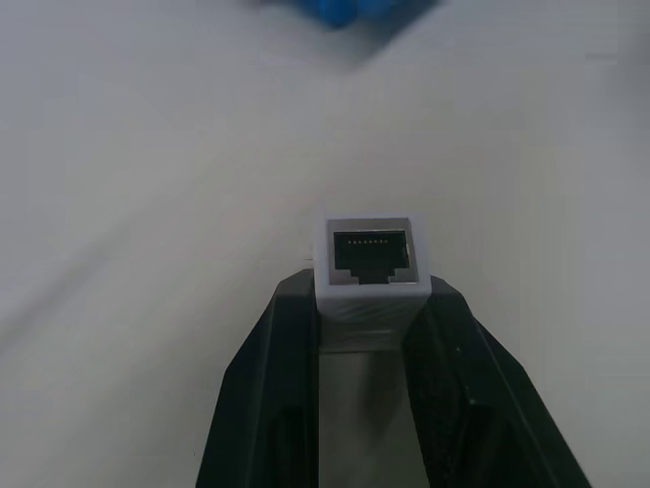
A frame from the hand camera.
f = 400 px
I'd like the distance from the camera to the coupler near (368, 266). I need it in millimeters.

Somewhere near 74 mm.

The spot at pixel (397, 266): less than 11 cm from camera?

Yes

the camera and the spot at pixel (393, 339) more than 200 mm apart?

No

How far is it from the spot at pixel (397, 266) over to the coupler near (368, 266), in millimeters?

~5 mm

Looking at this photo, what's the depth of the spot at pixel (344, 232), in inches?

Depth: 3.1 in.

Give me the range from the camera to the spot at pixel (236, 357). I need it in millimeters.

Roughly 66 mm from the viewpoint.

